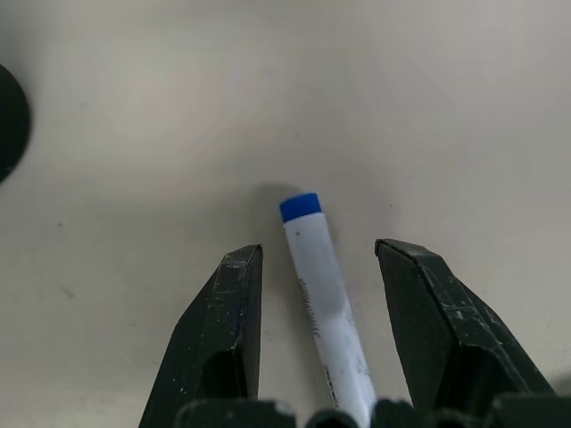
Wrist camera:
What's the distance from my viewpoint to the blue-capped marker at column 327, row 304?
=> It's 11.5 centimetres away.
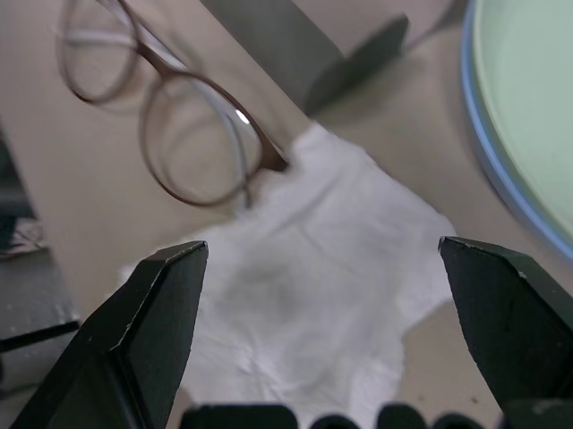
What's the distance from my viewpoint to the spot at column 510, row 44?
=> It's 14.8 centimetres away.
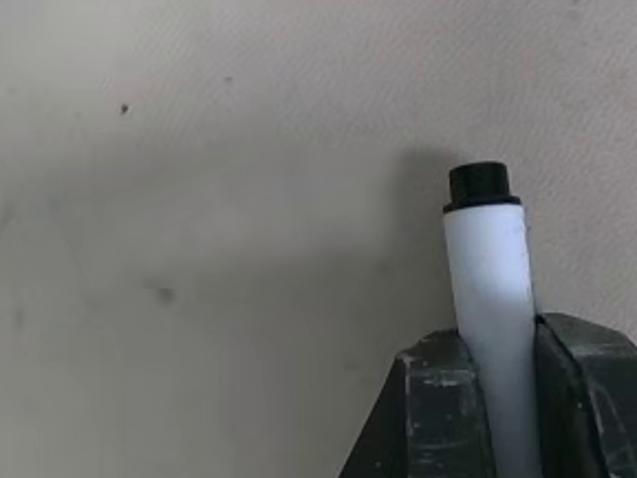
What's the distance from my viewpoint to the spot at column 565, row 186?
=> It's 10.8 centimetres away.
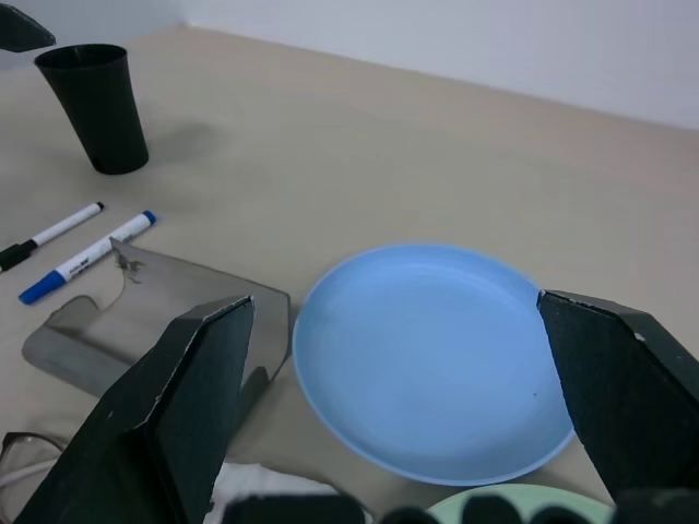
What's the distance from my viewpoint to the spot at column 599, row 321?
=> It's 7.9 centimetres away.
